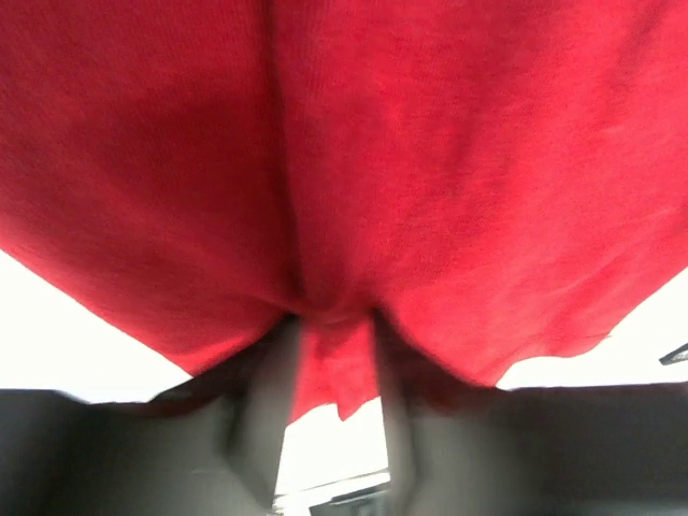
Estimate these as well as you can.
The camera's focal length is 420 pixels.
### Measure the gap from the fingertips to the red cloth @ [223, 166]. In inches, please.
about 3.0 inches

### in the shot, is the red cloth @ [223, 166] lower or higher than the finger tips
higher

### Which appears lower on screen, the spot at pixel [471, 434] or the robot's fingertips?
the spot at pixel [471, 434]

